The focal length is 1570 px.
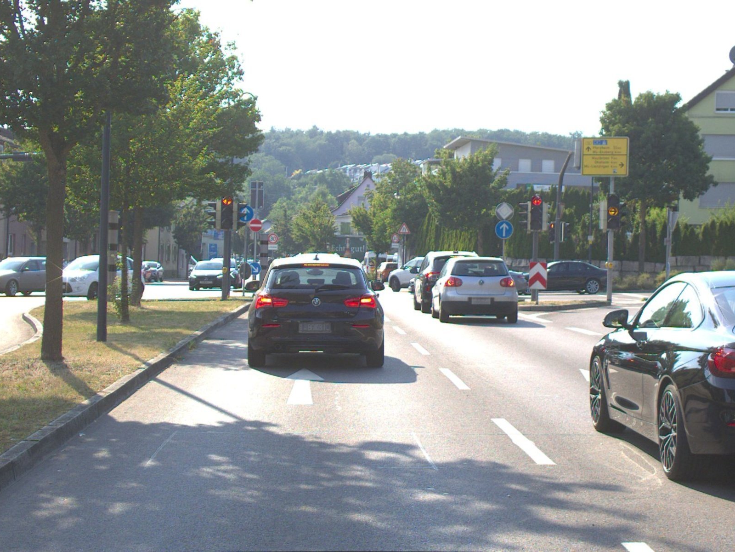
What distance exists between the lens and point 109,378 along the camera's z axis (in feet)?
54.4

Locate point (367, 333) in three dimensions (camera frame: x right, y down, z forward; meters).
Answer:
(0.00, 0.71, 19.76)

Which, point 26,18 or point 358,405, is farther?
point 26,18

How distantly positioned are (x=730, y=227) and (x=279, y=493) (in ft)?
233

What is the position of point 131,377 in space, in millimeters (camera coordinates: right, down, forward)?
(-2511, 1076, 16740)

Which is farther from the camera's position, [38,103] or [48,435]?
[38,103]

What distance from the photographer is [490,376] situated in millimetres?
19204

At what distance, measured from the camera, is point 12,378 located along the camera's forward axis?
16449 mm

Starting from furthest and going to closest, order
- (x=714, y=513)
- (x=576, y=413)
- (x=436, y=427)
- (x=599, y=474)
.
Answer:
(x=576, y=413)
(x=436, y=427)
(x=599, y=474)
(x=714, y=513)

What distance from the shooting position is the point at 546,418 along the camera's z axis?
571 inches

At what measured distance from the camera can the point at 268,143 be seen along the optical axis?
39.0 m

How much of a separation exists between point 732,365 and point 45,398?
23.1ft

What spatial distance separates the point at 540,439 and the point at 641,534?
4294mm

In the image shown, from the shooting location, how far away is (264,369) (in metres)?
20.1

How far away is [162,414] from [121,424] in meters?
0.99

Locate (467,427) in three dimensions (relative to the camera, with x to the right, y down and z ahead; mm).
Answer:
(869, 1302, 13646)

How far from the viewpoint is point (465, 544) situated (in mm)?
8241

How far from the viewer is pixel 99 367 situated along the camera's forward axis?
1748 centimetres

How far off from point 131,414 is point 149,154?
1431cm

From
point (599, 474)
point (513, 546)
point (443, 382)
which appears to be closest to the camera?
point (513, 546)

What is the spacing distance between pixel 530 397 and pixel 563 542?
8.16 meters

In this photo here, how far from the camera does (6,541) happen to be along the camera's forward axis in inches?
325
